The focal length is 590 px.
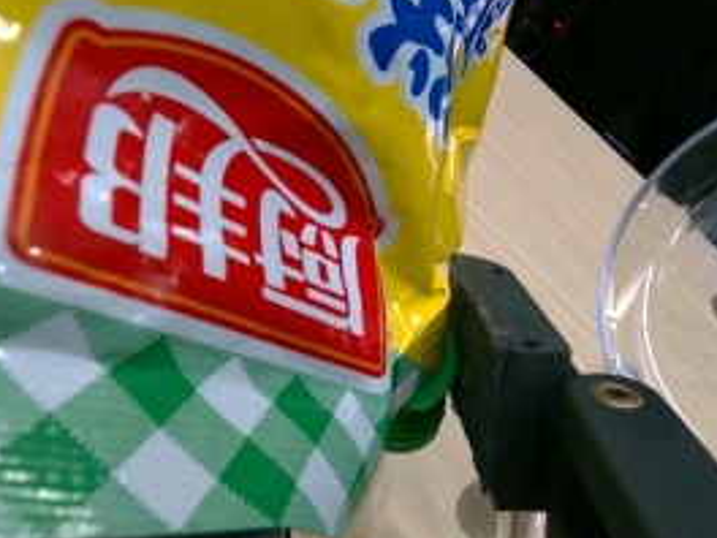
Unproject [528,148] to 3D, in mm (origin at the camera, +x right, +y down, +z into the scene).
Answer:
(129, -92, 453)

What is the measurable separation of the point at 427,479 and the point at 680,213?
0.446ft

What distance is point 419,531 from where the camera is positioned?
20.6 cm

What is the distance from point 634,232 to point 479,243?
8.12 inches

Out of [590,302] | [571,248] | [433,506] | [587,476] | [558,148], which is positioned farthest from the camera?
[558,148]

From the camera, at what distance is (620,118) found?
1.791 meters

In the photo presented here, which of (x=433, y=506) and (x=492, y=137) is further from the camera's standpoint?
(x=492, y=137)

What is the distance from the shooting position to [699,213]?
129 millimetres

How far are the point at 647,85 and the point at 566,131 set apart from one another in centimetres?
147.0

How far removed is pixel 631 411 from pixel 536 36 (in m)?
2.167

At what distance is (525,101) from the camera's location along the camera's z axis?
1.675 ft

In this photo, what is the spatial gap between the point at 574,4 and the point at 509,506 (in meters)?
2.179

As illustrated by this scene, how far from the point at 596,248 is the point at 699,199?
0.286 m

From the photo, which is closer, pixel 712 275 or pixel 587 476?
pixel 587 476

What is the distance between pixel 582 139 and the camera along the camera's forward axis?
1.692ft

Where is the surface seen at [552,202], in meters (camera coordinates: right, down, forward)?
(0.135, -0.046, 0.413)

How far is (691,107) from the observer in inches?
70.39

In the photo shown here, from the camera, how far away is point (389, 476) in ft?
0.702

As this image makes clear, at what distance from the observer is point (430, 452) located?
22.9 centimetres

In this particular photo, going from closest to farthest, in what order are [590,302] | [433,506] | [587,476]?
[587,476] → [433,506] → [590,302]

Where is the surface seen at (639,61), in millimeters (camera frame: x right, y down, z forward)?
(816, -604, 1724)

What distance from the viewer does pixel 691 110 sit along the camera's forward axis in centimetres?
178.8

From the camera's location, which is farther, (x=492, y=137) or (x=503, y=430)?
(x=492, y=137)
